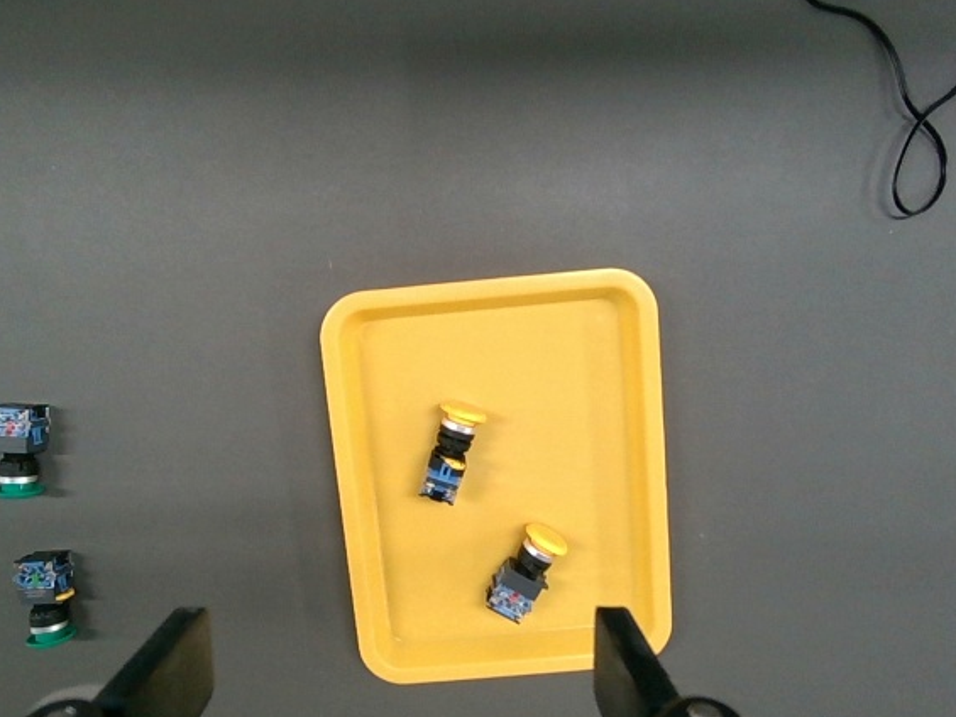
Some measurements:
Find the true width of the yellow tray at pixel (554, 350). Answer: To fit around the yellow tray at pixel (554, 350), the fingers should spread 26.6 centimetres.
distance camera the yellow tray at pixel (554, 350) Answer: The yellow tray at pixel (554, 350) appears at a camera distance of 54.3 centimetres.
